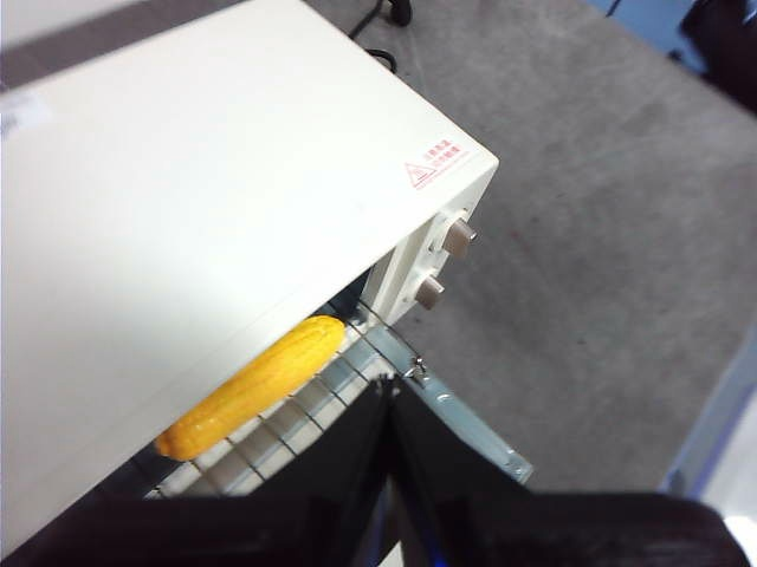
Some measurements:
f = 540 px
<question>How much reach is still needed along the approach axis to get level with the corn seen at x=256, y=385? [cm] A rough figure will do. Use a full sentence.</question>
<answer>Along where the gripper points, the separation between its tips and the corn seen at x=256, y=385 is 18 centimetres.</answer>
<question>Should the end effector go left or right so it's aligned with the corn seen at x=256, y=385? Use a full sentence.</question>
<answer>From the hand's current position, the corn seen at x=256, y=385 is to the left.</answer>
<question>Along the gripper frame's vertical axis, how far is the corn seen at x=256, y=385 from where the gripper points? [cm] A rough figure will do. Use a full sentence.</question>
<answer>For the arm to point straight at the corn seen at x=256, y=385, its up/down shift in the tool frame is 10 centimetres down.</answer>
